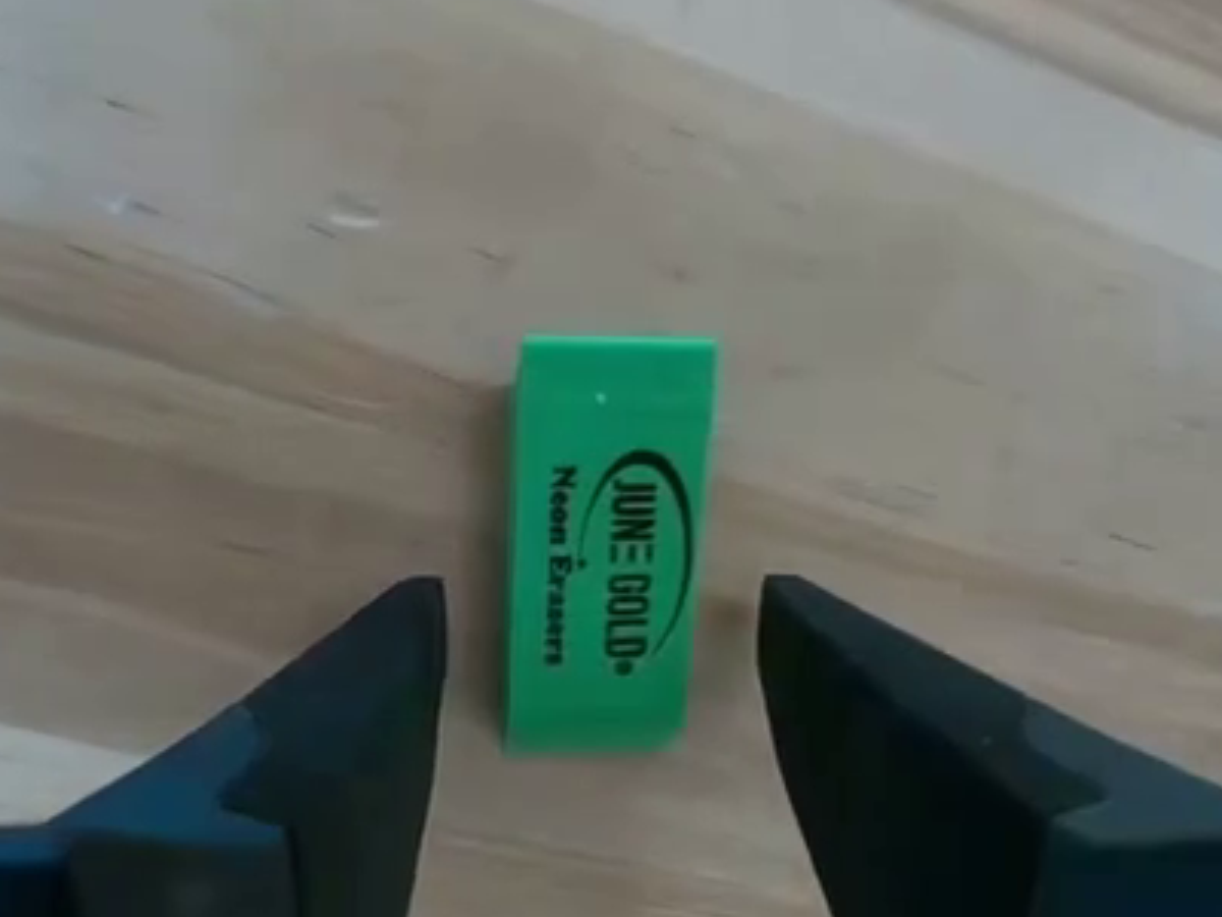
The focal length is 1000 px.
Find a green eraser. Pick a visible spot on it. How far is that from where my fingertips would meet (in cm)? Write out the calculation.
Where the fingertips would meet: at (614, 620), depth: about 10.9 cm
Green eraser: at (612, 536), depth: about 10.0 cm
Ahead = object depth - fingertip depth = 10.0 - 10.9 = -0.9 cm
Right of the fingertips: about -0.1 cm
Down from the fingertips: about -1.0 cm
Distance = sqrt(ahead^2 + right^2 + down^2) = sqrt((-0.9)^2 + (-0.1)^2 + (-1.0)^2) = 1.3 cm
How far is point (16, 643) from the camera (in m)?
0.10
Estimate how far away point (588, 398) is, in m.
0.10
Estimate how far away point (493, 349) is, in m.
0.10
